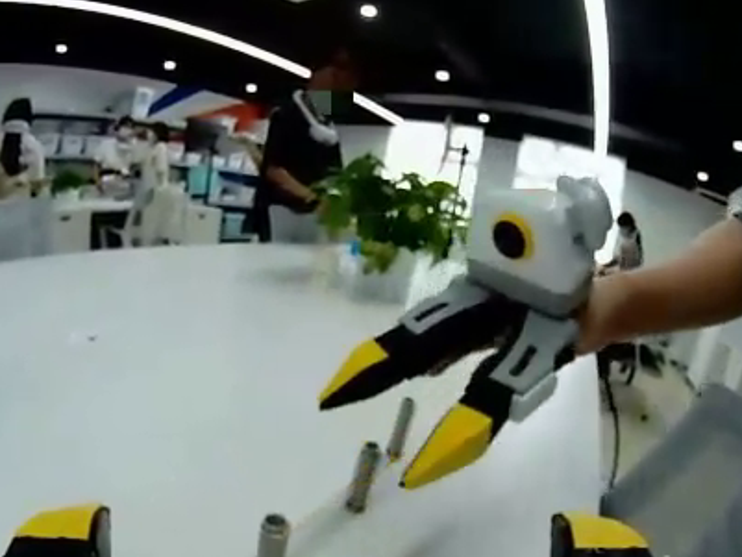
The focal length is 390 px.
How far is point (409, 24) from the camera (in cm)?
295.1
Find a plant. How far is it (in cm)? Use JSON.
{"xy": [413, 215], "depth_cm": 81.6}
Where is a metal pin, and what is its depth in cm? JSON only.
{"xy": [274, 530], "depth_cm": 17.7}
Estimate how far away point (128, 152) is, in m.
3.334
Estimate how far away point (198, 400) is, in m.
0.368
